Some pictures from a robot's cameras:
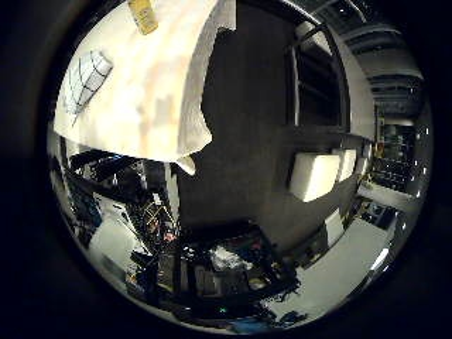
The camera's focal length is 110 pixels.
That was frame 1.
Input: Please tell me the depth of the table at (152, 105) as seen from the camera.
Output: Looking through the camera, the table at (152, 105) is about 172 millimeters away.
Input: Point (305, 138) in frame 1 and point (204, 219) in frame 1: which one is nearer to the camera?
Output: Of point (305, 138) in frame 1 and point (204, 219) in frame 1, nearest the camera position is point (204, 219) in frame 1.
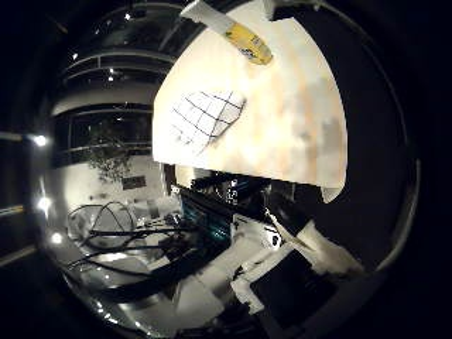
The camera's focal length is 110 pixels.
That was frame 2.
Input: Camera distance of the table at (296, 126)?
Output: The estimated depth of the table at (296, 126) from the camera is 199 millimeters.
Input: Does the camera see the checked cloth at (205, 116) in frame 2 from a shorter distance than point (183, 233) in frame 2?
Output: Yes.
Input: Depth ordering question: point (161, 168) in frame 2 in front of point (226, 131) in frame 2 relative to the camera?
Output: No.
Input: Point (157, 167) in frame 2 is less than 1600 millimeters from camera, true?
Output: No.
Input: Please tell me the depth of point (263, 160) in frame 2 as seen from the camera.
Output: Along the camera's viewing axis, point (263, 160) in frame 2 is 264 millimeters out.
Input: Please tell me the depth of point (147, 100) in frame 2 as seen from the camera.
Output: Along the camera's viewing axis, point (147, 100) in frame 2 is 1989 millimeters out.
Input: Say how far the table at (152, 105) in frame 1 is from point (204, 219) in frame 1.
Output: The Euclidean distance from the table at (152, 105) in frame 1 to point (204, 219) in frame 1 measures 1077 millimeters.
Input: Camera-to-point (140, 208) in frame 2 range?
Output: The range from the camera to point (140, 208) in frame 2 is 387 millimeters.
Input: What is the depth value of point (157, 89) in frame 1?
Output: Point (157, 89) in frame 1 appears at a camera distance of 173 millimeters.
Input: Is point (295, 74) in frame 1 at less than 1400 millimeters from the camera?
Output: Yes.
